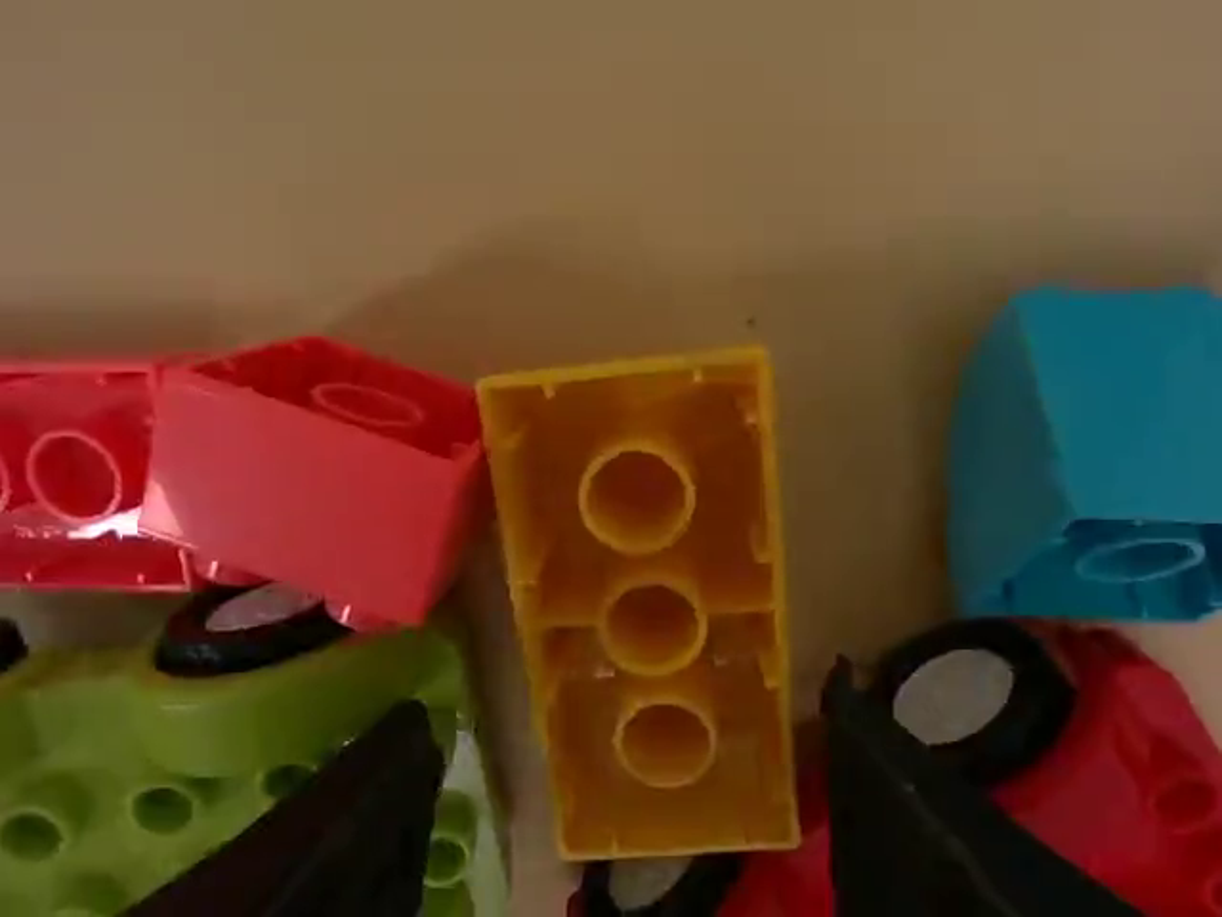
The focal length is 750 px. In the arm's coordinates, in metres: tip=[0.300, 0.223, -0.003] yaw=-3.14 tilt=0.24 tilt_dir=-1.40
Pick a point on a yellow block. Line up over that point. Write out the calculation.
Yellow block: at (659, 610)
Where the gripper would land: (631, 736)
Gap right in the image: about 0.004 m
Gap up in the image: about 0.016 m
Image right, in the arm's axes = (cos(yaw), sin(yaw)) = (cos(-3.14), sin(-3.14)) = (-1.000, -0.002)
Image up, in the arm's axes = (-sin(yaw), cos(yaw)) = (0.002, -1.000)
Move = gap right * image right + gap up * image up = 0.004 * (-1.000, -0.002) + 0.016 * (0.002, -1.000) = (-0.004, -0.016) m
Goal = tip + move = (0.300, 0.223) + (-0.004, -0.016) = (0.296, 0.207) m
Length of the move = sqrt((-0.004)^2 + (-0.016)^2) = 0.016 m
Lined up already (within 0.02 m)? 0.016 < 0.02, so yes
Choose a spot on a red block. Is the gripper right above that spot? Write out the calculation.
Red block: at (317, 478)
Where the gripper would land: (631, 736)
Gap right in the image: about -0.032 m
Gap up in the image: about 0.036 m
Image right, in the arm's axes = (cos(yaw), sin(yaw)) = (cos(-3.14), sin(-3.14)) = (-1.000, -0.002)
Image up, in the arm's axes = (-sin(yaw), cos(yaw)) = (0.002, -1.000)
Move = gap right * image right + gap up * image up = -0.032 * (-1.000, -0.002) + 0.036 * (0.002, -1.000) = (0.032, -0.036) m
Goal = tip + move = (0.300, 0.223) + (0.032, -0.036) = (0.332, 0.187) m
Length of the move = sqrt(0.032^2 + (-0.036)^2) = 0.048 m
Lined up (within 0.02 m)? 0.048 >= 0.02, so no
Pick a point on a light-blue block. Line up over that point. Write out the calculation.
Light-blue block: at (1117, 451)
Where the gripper would land: (631, 736)
Gap right in the image: about 0.051 m
Gap up in the image: about 0.039 m
Image right, in the arm's axes = (cos(yaw), sin(yaw)) = (cos(-3.14), sin(-3.14)) = (-1.000, -0.002)
Image up, in the arm's axes = (-sin(yaw), cos(yaw)) = (0.002, -1.000)
Move = gap right * image right + gap up * image up = 0.051 * (-1.000, -0.002) + 0.039 * (0.002, -1.000) = (-0.051, -0.039) m
Goal = tip + move = (0.300, 0.223) + (-0.051, -0.039) = (0.249, 0.184) m
Length of the move = sqrt((-0.051)^2 + (-0.039)^2) = 0.064 m
Lined up already (within 0.02 m)? 0.064 >= 0.02, so no
